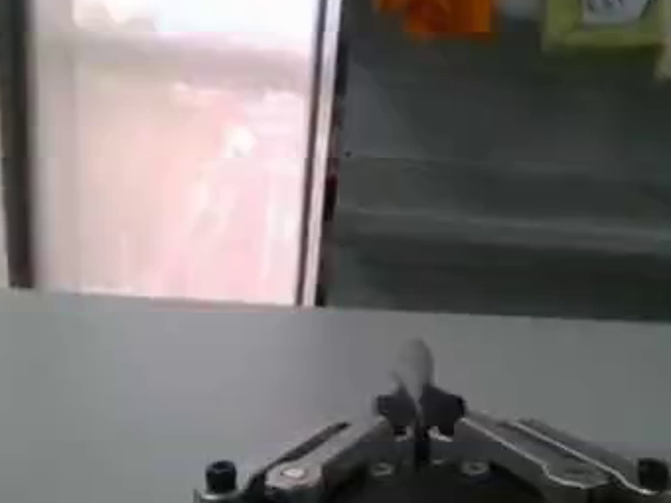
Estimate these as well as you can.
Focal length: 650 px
Is it pixel [164, 115] or pixel [324, 206] that's closer to the camera?
pixel [324, 206]

Could you estimate how far pixel [154, 70] is from the camera?
153.1 centimetres

Measure the straight-line distance from pixel [180, 431] to pixel [644, 342].
36.6 centimetres

Can you tell if pixel [644, 342] is closer to the camera than pixel [38, 409]?
no

